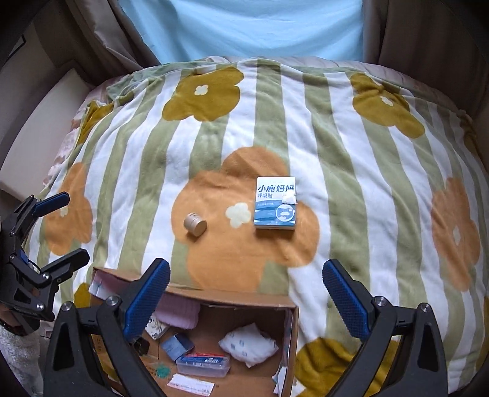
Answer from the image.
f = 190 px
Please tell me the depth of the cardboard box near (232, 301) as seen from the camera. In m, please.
0.187 m
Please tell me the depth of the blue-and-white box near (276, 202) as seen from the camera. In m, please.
0.292 m
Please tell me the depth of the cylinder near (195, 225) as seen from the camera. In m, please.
0.302 m
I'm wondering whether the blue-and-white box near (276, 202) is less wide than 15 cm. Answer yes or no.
yes
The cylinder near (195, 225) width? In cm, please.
4.1 cm
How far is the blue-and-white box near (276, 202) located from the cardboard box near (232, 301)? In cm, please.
16.3 cm
